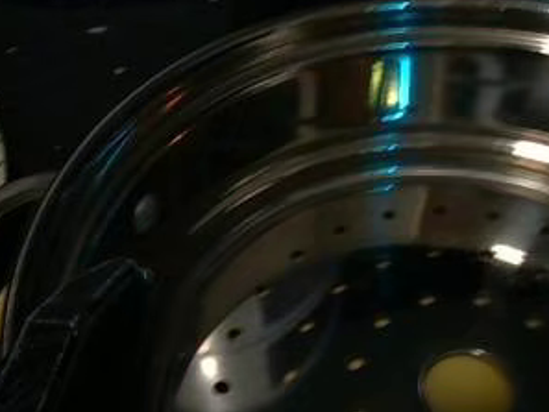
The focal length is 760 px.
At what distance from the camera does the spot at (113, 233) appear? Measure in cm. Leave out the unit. 17.1
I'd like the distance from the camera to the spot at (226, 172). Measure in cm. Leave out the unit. 20.2
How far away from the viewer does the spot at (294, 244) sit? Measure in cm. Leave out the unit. 20.7
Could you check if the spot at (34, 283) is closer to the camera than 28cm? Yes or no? Yes.
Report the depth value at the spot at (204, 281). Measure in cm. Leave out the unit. 19.7
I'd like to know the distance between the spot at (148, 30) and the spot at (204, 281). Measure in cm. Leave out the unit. 15.2
